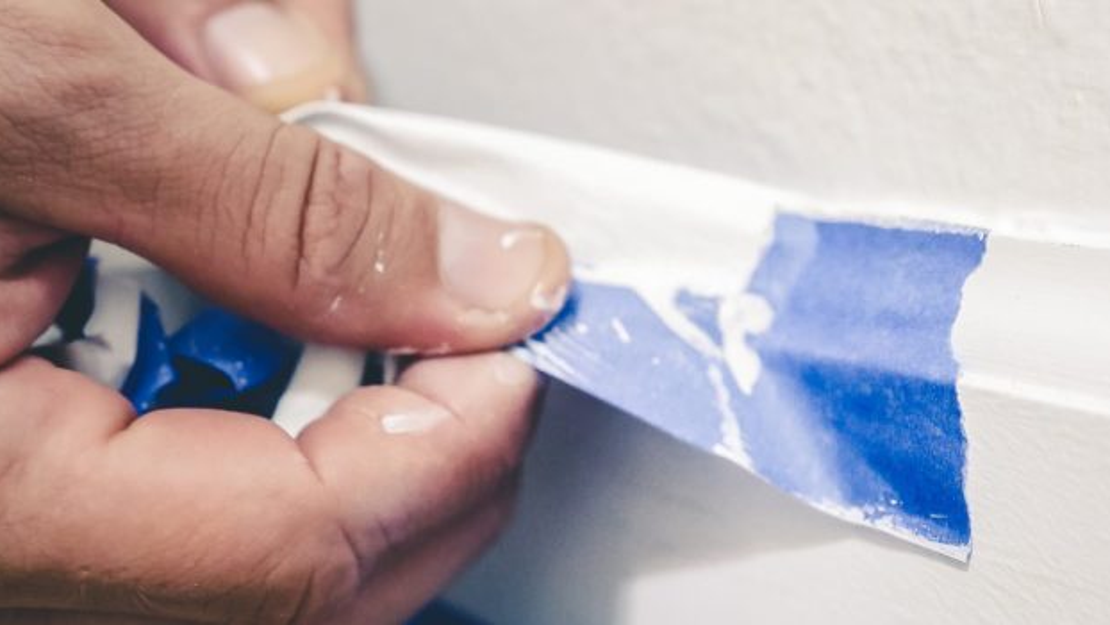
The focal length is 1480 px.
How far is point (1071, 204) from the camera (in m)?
0.185
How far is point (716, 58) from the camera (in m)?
0.220
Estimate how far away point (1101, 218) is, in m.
0.182
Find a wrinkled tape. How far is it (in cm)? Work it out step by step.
Position in the image: (641, 322)
Endpoints: (90, 277), (957, 366)
Apparent size = sqrt((957 - 90)^2 + (366 - 277)^2) = 872 px
Physical size ≈ 12.5 cm
Depth = focal length * physical size / apparent size = 1480 * 12.5 / 872 = 21.2 cm
